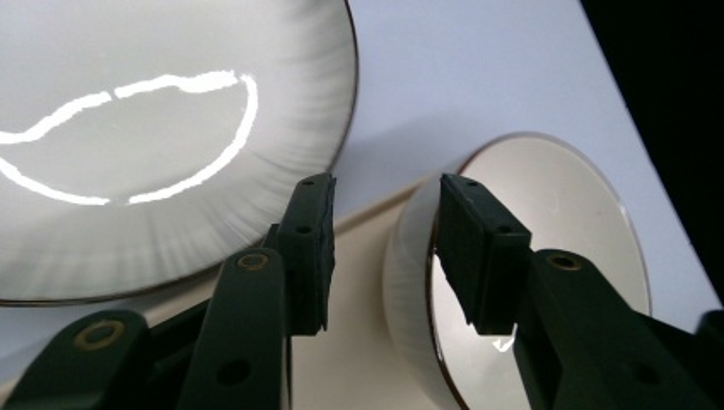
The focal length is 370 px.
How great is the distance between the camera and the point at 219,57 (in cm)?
15.5

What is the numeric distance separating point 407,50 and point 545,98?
0.114 m

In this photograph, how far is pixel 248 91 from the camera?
0.514 feet

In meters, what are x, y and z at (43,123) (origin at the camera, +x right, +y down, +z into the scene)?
(-0.108, -0.028, 0.125)

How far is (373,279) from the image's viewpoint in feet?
0.564

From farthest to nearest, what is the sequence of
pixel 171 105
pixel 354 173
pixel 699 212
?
pixel 699 212 → pixel 354 173 → pixel 171 105

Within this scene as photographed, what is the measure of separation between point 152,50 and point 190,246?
8.1cm

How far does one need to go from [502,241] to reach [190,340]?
0.062 m

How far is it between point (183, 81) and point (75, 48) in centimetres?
3.6

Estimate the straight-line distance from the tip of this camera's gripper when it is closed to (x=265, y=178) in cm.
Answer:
5.8

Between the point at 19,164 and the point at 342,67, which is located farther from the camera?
the point at 342,67

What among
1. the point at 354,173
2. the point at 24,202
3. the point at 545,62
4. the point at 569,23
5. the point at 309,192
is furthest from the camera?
the point at 569,23

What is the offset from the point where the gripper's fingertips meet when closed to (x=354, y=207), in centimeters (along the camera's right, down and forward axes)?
(-1.4, -0.1, 6.5)

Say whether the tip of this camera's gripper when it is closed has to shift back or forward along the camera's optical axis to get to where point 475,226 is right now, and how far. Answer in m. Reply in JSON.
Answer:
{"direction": "back", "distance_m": 0.031}

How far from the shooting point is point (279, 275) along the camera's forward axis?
0.069 metres

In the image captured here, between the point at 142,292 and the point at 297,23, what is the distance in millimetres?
125

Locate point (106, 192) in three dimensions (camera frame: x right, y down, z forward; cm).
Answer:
(-8.9, -0.5, 12.9)

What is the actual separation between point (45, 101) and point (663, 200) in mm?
398

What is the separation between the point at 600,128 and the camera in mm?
280

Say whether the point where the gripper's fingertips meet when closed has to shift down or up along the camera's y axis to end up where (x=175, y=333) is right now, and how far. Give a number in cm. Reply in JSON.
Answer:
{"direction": "down", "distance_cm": 2.1}

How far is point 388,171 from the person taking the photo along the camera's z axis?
18.9cm

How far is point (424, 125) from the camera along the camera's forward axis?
0.204 meters

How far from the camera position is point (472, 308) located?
0.083m

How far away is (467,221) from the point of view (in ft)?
0.280

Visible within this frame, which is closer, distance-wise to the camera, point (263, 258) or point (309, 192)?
point (263, 258)

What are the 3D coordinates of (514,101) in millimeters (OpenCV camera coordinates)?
(100, -68, 242)

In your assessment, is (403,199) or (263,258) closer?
(263,258)
